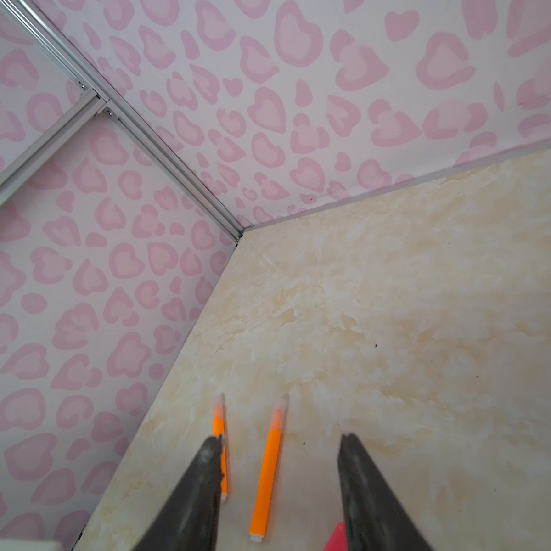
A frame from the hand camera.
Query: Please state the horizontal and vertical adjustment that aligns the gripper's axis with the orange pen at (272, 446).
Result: left 0.1 in; down 9.2 in
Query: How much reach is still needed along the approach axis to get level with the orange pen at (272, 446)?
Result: 6.8 in
